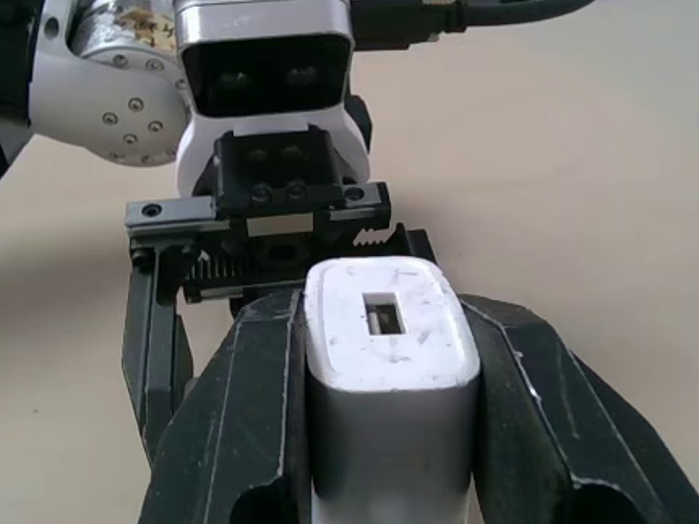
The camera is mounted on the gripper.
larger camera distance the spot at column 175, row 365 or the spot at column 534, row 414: spot at column 175, row 365
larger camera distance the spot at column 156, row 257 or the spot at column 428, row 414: spot at column 156, row 257
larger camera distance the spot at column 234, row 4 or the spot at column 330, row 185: spot at column 330, row 185
